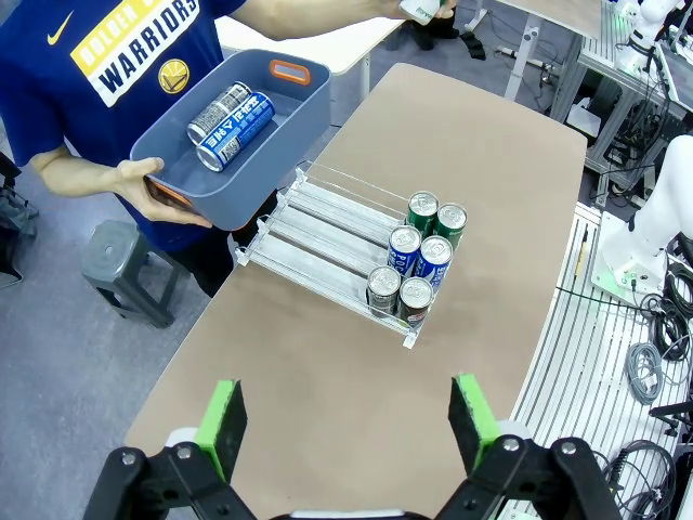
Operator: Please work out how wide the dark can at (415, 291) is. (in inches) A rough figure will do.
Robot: Best guess: 2in.
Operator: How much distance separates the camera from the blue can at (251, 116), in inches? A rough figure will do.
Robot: The blue can at (251, 116) sits about 21in away.
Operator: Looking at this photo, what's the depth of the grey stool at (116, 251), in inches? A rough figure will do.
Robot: The camera is 52in from the grey stool at (116, 251).
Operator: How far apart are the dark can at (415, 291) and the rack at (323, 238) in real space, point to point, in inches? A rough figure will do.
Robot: approx 10in
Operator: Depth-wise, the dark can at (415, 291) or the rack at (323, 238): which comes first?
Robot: The dark can is closer to the camera.
